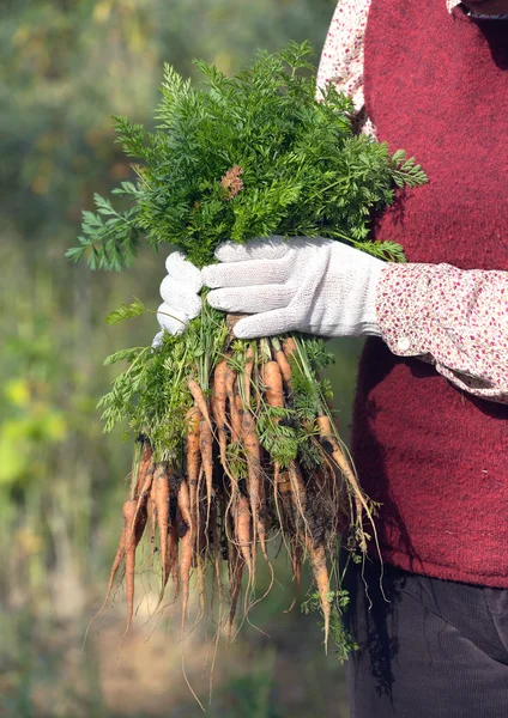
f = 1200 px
Width-wise, the white glove at (295,286) comes in at 0.090m.
From the lens, the bunch of carrots at (221,387) is about 1.194m away.
At its longest, the carrot at (254,481) measures roughly 0.146m.
